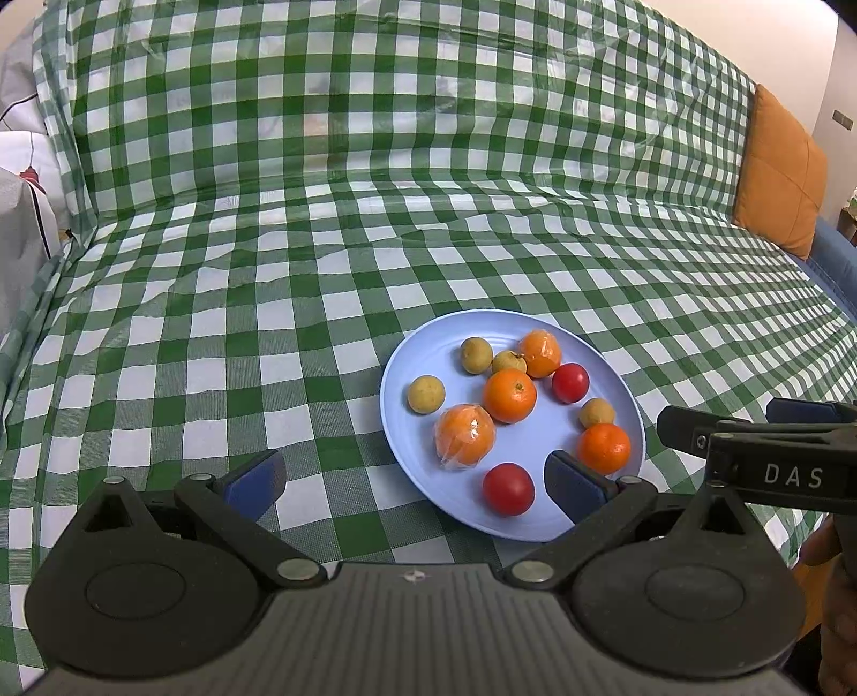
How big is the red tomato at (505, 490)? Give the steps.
Physical size ≈ 3.0 cm
Endpoints: (486, 500), (531, 478)
Size in the image = √((531 − 486)² + (500 − 478)²) = 50 px
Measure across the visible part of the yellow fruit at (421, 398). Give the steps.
Physical size ≈ 2.7 cm
Endpoints: (412, 408), (440, 380)
Size in the image = √((440 − 412)² + (408 − 380)²) = 40 px
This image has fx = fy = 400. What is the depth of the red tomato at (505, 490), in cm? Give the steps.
Depth = focal length × physical size / size in the image = 400 × 3.0 / 50 = 24.0 cm
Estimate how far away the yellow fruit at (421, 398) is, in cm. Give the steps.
Depth = focal length × physical size / size in the image = 400 × 2.7 / 40 = 27.0 cm
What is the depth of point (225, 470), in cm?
23.4
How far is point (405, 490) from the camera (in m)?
0.240
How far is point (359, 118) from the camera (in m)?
0.471
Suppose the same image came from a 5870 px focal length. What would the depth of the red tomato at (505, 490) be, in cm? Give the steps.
Depth = focal length × physical size / size in the image = 5870 × 3.0 / 50 = 352.2 cm
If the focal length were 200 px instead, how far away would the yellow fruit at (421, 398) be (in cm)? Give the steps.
Depth = focal length × physical size / size in the image = 200 × 2.7 / 40 = 13.5 cm
